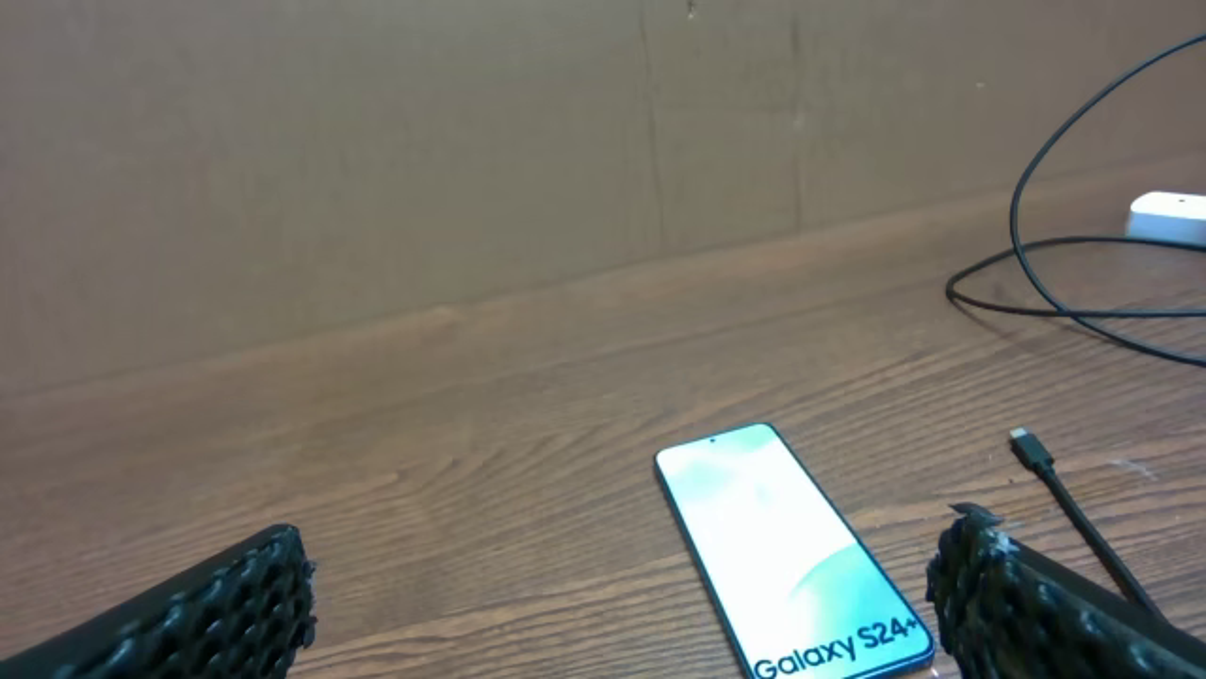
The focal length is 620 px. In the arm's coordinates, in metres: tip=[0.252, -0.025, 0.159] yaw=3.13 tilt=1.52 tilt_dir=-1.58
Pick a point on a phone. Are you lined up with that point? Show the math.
Phone: at (818, 615)
Where the gripper would land if lowered straight down: below the image
Gap right in the image ≈ 0.070 m
Gap up in the image ≈ 0.099 m
Image right, in the arm's axes = (cos(yaw), sin(yaw)) = (cos(3.13), sin(3.13)) = (-1.000, 0.012)
Image up, in the arm's axes = (-sin(yaw), cos(yaw)) = (-0.012, -1.000)
Move = gap right × image right + gap up × image up = 0.070 × (-1.000, 0.012) + 0.099 × (-0.012, -1.000) = (-0.071, -0.098) m
New position = tip + move = (0.252, -0.025) + (-0.071, -0.098) = (0.181, -0.123) m
Distance to move = √((-0.071)² + (-0.098)²) = 0.121 m
Lined up (within 0.02 m)? 0.121 ≥ 0.02, so no
